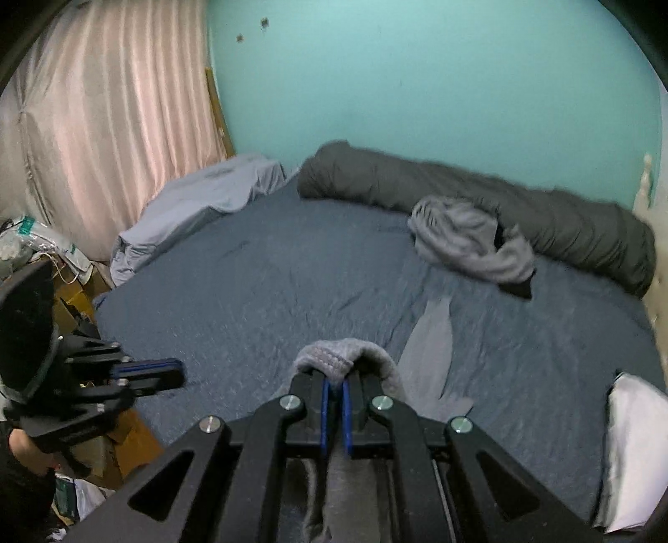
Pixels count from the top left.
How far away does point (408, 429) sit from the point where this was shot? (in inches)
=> approx. 2.6 inches
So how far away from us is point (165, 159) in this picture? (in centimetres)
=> approx. 131.1 centimetres
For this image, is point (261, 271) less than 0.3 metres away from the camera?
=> no
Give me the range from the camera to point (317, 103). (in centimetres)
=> approx. 118.7 centimetres
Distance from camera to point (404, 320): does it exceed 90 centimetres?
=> no
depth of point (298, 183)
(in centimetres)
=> approx. 116.4 centimetres
